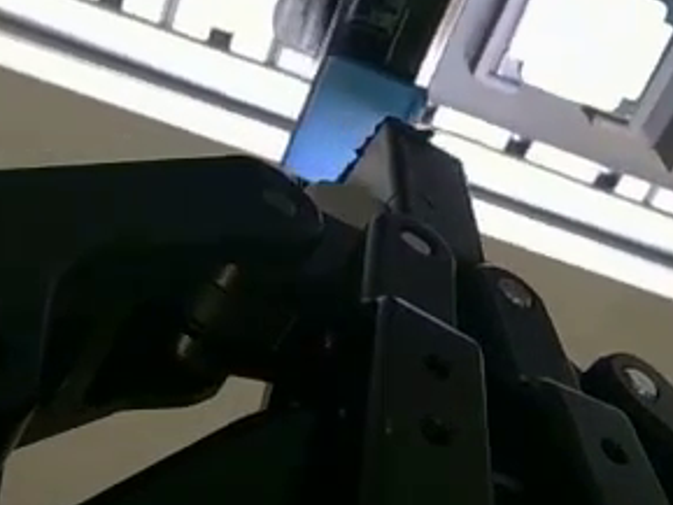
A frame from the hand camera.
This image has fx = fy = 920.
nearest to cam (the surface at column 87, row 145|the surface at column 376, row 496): surface at column 376, row 496
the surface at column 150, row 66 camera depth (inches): 13.5
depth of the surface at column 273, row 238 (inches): 4.0
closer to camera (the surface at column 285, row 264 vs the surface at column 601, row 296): surface at column 285, row 264
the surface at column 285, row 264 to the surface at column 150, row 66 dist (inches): 10.2
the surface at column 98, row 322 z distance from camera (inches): 3.7
